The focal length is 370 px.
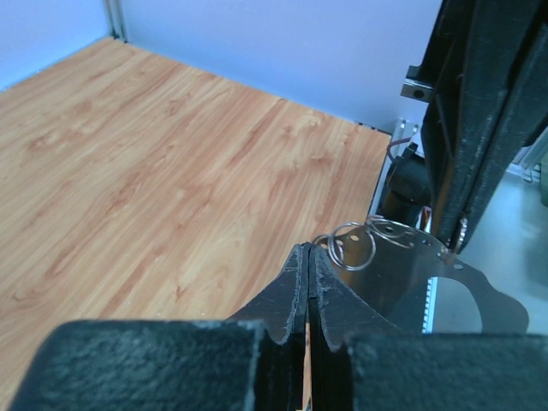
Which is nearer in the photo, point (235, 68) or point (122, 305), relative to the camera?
point (122, 305)

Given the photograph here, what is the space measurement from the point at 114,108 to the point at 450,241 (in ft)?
2.369

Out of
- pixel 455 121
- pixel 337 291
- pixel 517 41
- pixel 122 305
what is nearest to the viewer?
pixel 337 291

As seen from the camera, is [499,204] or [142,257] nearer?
[142,257]

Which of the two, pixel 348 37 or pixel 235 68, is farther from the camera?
pixel 235 68

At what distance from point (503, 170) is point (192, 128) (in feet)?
2.112

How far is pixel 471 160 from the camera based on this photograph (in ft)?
0.479

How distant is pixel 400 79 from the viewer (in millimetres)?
768

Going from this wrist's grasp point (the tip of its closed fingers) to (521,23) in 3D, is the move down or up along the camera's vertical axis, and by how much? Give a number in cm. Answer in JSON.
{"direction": "up", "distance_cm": 8.6}

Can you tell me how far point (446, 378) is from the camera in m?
0.030

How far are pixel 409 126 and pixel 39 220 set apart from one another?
28.14 inches

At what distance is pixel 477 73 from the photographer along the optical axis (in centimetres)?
13.8

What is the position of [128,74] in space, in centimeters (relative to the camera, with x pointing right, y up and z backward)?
(-30.6, 27.6, -81.7)

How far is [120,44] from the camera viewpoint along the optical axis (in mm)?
895

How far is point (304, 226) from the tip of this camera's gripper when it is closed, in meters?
0.446

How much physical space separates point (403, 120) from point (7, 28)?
79.6 cm

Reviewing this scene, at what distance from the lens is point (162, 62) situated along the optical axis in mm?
865

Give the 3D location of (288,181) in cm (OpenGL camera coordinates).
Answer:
(2.6, 4.1, -65.6)

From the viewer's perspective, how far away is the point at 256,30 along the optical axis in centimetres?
82.3

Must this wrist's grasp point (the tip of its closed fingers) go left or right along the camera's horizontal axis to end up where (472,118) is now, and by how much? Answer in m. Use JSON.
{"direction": "right", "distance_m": 0.067}

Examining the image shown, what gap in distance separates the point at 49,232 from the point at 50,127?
23.8 centimetres

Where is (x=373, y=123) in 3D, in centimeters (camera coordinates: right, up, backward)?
(23.8, 19.4, -86.1)

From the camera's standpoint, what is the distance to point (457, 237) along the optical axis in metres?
0.155

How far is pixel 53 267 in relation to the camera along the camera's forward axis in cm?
50.4

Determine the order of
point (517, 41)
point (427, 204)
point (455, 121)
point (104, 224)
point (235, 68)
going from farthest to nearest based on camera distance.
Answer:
point (235, 68) > point (104, 224) > point (427, 204) > point (455, 121) > point (517, 41)

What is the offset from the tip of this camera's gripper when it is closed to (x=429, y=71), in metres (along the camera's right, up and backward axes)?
(0.069, 0.091, -0.042)

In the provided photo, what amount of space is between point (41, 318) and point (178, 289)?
15.5 cm
